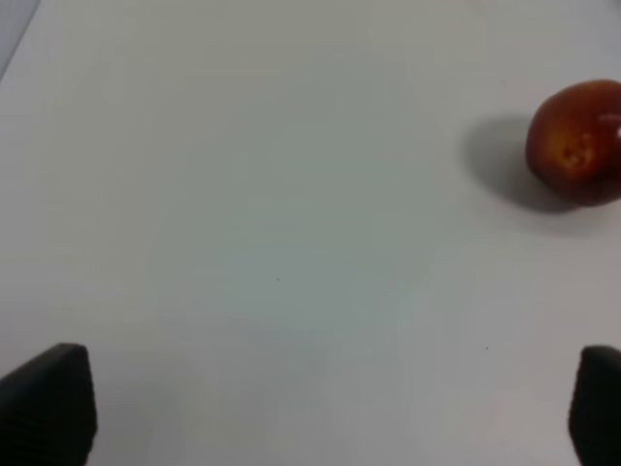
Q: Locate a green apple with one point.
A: I don't see any green apple in this image.
